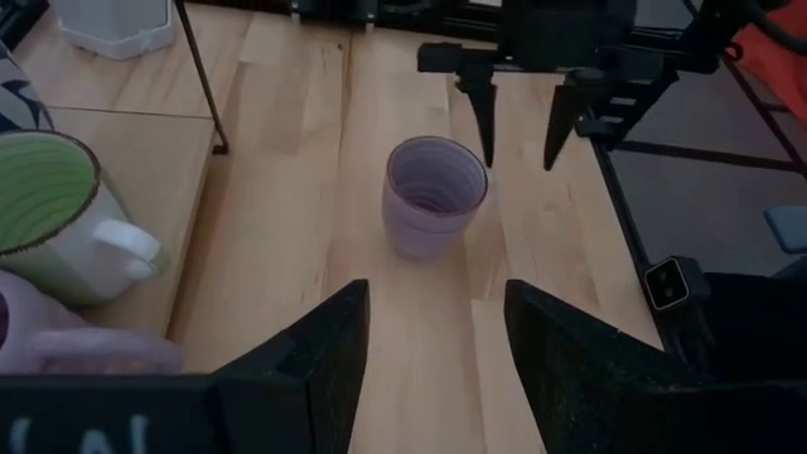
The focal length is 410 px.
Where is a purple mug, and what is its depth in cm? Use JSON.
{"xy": [435, 183], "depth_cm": 39.7}
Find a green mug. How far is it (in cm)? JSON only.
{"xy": [73, 246], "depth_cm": 22.8}
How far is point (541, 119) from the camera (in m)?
0.572
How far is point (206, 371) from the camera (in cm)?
32.9
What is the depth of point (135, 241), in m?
0.243
